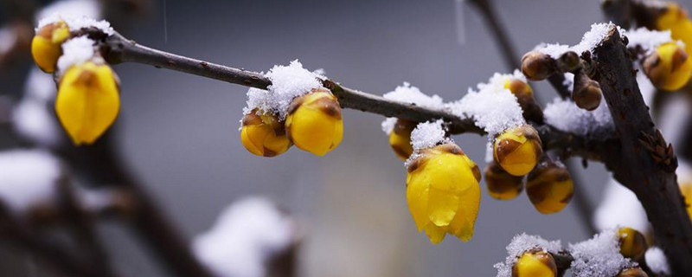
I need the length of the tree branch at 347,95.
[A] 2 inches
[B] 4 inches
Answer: B
